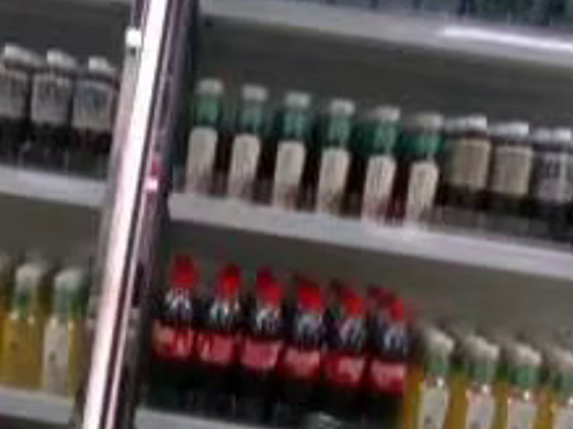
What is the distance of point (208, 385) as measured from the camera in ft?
4.644

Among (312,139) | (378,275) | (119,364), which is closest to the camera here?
(119,364)

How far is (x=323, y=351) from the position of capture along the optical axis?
1.430m

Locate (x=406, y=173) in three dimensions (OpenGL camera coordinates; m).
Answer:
(0.192, 0.063, -1.489)

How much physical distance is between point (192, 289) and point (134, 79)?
0.354 meters

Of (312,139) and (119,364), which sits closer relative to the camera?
(119,364)

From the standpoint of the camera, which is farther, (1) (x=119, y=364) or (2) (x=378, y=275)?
(2) (x=378, y=275)

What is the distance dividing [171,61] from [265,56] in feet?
1.173

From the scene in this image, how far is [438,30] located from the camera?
1.464 meters

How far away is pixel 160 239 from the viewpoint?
4.396ft

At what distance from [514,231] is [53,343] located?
791mm

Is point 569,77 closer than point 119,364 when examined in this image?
No

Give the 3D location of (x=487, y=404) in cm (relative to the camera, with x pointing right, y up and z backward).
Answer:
(32.3, -31.1, -144.2)

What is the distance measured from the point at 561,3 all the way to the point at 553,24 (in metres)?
0.034

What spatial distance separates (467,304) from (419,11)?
596 millimetres

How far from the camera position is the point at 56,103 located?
1.428 metres

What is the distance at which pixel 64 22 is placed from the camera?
163.6cm

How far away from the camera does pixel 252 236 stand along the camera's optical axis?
66.19 inches

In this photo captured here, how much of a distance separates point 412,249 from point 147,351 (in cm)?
46.3

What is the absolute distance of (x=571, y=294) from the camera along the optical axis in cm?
182.2

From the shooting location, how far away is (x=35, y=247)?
1692 mm

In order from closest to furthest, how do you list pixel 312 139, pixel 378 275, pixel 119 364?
pixel 119 364, pixel 312 139, pixel 378 275

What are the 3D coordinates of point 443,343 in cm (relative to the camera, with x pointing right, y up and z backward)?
(25.2, -21.4, -145.0)
